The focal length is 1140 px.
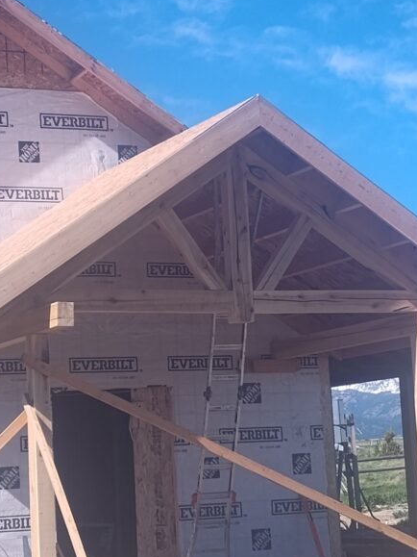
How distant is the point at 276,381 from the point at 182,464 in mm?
1627

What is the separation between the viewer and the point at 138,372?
13.4 meters

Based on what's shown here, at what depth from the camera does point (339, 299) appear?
1156 cm

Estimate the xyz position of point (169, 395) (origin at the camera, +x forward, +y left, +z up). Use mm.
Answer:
(13553, 462, -1393)

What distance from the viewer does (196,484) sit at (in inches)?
530

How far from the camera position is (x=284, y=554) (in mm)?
13828

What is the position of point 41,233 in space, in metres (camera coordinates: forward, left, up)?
(10.40, 1.52, 0.41)

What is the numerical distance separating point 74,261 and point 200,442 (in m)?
2.09

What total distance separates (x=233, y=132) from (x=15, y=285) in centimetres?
254

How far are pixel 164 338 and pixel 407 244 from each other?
3423mm

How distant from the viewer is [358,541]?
19.2 meters

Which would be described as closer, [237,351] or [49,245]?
[49,245]

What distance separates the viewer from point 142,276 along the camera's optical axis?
13468mm

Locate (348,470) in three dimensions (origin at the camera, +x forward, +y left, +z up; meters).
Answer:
(20.54, -2.51, -3.45)

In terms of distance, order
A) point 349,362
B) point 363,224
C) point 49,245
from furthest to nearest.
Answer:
1. point 349,362
2. point 363,224
3. point 49,245

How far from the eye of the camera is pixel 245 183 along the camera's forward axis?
35.5ft

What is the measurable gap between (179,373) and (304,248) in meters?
2.23

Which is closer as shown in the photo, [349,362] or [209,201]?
[209,201]

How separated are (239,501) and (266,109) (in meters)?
5.31

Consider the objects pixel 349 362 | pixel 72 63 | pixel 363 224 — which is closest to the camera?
pixel 363 224

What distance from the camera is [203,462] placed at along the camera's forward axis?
43.4 ft

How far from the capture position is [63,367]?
13.1 m

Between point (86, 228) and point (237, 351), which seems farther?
point (237, 351)
